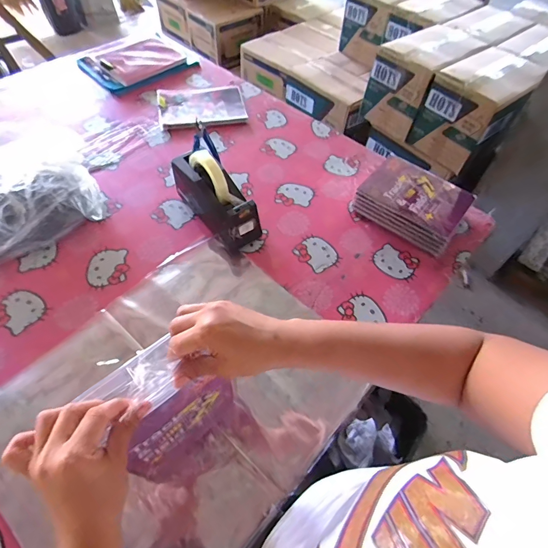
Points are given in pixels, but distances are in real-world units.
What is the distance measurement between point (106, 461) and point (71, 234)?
1.757ft

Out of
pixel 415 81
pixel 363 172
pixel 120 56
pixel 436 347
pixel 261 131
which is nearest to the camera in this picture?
pixel 436 347

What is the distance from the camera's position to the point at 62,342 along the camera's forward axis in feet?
1.879

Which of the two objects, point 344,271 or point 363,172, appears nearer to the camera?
point 344,271

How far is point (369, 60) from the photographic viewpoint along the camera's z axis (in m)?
1.934

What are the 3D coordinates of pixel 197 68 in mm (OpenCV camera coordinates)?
(-226, -607, 1073)

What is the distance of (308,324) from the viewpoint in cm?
34.3

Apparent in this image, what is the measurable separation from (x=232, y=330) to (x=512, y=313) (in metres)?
1.644

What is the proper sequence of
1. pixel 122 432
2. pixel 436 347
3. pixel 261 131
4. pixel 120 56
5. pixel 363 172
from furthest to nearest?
1. pixel 120 56
2. pixel 261 131
3. pixel 363 172
4. pixel 436 347
5. pixel 122 432

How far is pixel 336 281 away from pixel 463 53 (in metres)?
1.177

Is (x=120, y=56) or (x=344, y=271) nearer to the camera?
(x=344, y=271)

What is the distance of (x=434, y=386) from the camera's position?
14.09 inches

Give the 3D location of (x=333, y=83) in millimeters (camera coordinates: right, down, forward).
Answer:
(303, -972, 1858)

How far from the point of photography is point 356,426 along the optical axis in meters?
1.013

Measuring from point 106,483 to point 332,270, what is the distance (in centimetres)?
48.9

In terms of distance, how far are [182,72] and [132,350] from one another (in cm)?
85.9

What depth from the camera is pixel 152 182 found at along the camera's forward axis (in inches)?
31.07

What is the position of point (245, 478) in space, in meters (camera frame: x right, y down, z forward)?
(-0.038, 0.271, 0.483)

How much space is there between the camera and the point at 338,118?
1.805m

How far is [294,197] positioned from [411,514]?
638 mm

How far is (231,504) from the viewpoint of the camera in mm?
466

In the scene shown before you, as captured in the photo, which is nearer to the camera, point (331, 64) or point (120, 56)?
point (120, 56)

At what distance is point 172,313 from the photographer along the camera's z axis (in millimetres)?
606
